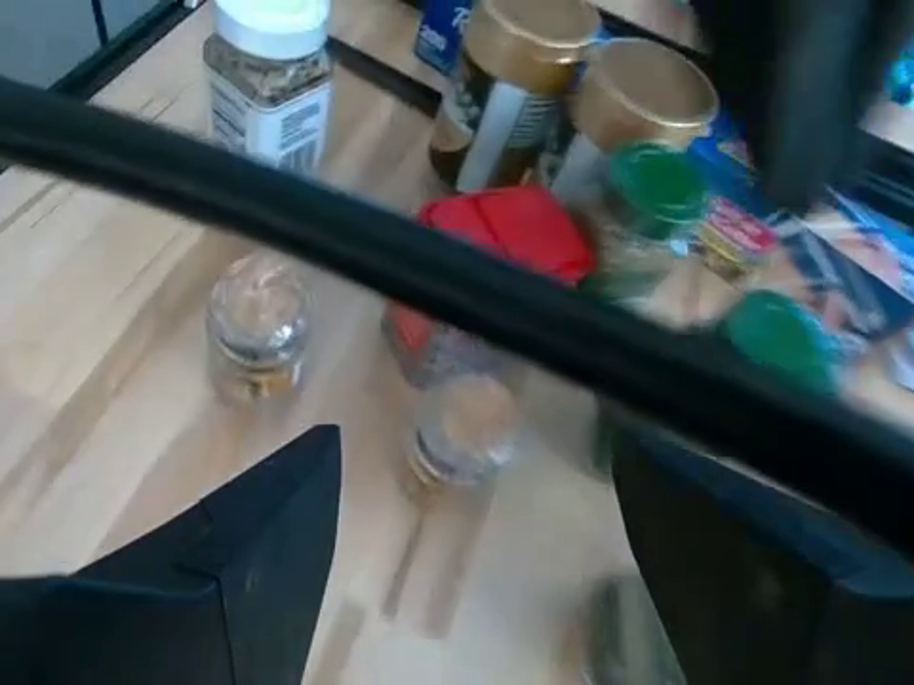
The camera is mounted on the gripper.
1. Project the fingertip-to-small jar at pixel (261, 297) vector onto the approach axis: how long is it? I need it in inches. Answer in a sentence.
Projected onto the approach axis, the distance from the fingertips to the small jar at pixel (261, 297) comes to 4.8 inches.
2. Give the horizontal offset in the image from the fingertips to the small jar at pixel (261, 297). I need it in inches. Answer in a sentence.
Taken left-right from the claw, the small jar at pixel (261, 297) is located 2.8 inches to the left.
